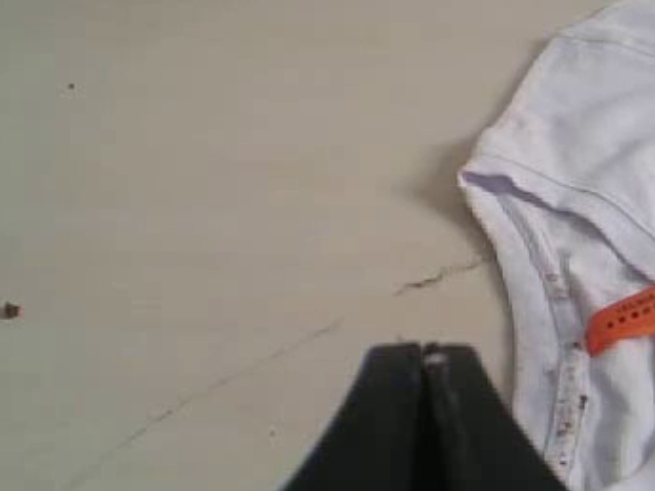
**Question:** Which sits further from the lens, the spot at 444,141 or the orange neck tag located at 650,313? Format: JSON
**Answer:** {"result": "spot at 444,141"}

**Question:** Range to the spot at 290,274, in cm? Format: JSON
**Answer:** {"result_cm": 39.2}

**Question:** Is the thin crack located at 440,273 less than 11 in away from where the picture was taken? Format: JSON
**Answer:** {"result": false}

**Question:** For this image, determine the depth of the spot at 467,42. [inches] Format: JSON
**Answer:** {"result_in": 21.2}

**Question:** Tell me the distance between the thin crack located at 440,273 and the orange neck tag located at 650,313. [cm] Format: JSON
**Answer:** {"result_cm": 8.7}

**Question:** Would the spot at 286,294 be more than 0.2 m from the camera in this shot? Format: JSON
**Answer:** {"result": true}

